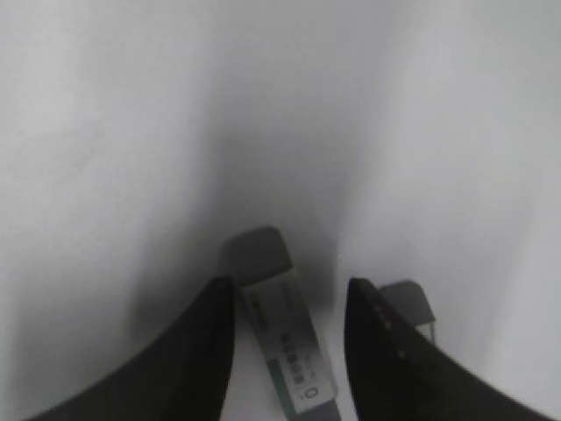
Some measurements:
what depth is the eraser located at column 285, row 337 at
119 millimetres.
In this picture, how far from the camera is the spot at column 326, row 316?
132 millimetres.
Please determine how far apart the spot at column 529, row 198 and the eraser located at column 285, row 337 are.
87 millimetres.
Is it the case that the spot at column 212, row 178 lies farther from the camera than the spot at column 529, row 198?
Nope.
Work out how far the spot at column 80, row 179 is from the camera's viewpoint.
105 millimetres.
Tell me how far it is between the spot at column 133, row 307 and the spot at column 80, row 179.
37 millimetres.
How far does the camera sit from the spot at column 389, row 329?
89 millimetres.
